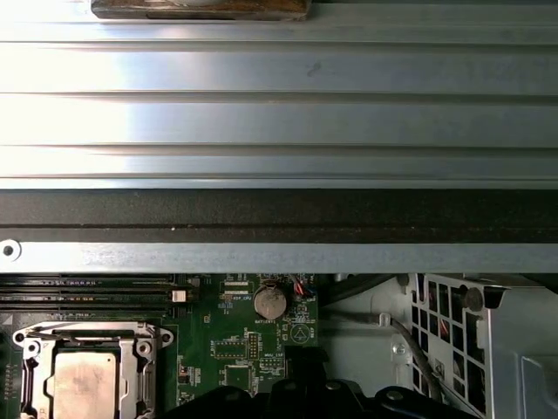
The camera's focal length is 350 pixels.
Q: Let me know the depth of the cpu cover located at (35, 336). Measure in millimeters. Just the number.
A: 214
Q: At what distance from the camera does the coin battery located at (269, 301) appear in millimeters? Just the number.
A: 215
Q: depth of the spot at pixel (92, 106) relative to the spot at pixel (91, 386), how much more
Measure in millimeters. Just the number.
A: 50
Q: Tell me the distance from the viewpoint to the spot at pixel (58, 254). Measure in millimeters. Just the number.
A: 75
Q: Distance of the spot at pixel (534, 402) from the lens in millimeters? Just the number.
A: 138
